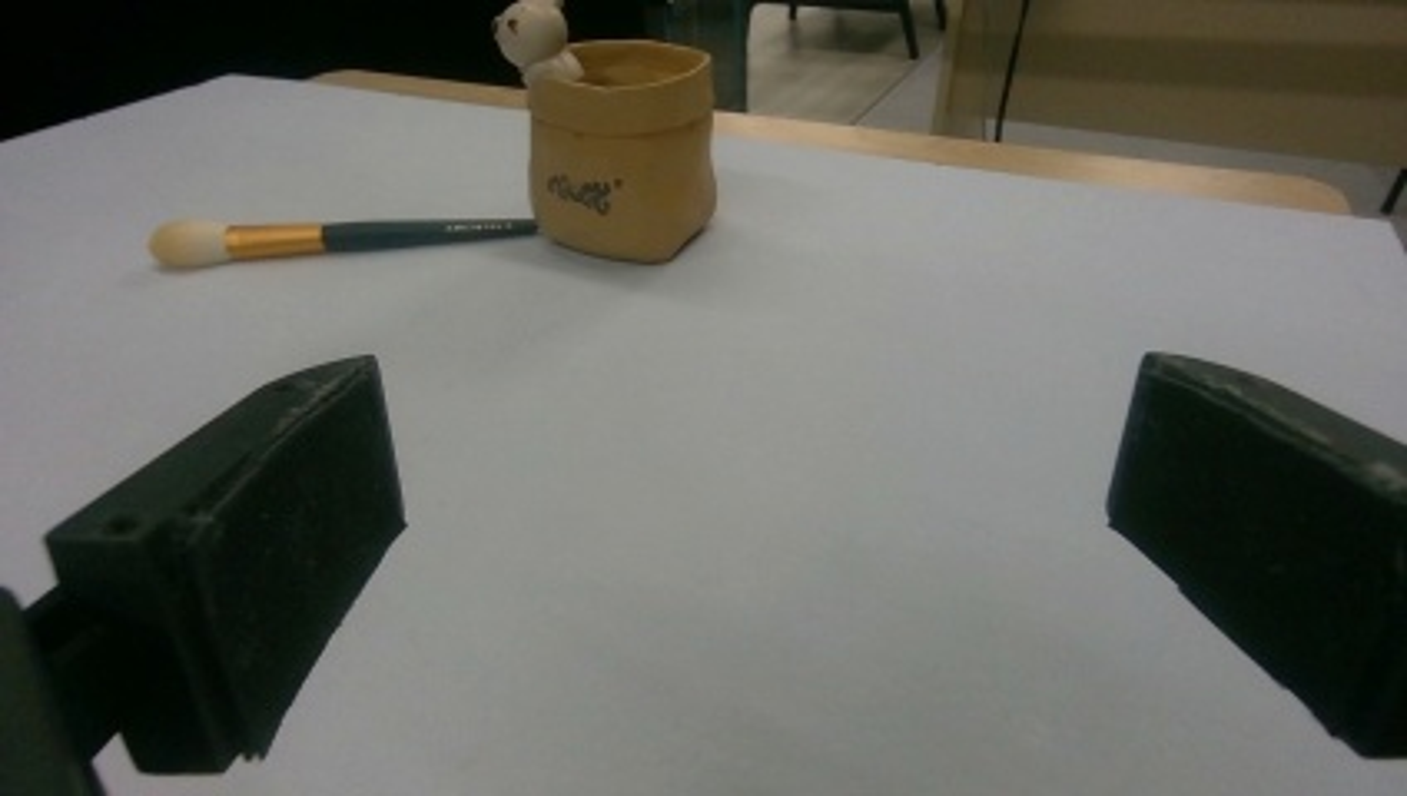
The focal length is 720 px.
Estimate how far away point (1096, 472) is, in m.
0.201
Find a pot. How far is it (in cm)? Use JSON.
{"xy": [622, 157], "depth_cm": 29.0}
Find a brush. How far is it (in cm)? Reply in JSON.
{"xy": [340, 233], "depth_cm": 34.2}
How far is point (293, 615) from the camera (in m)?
0.068
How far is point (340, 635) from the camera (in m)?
0.180
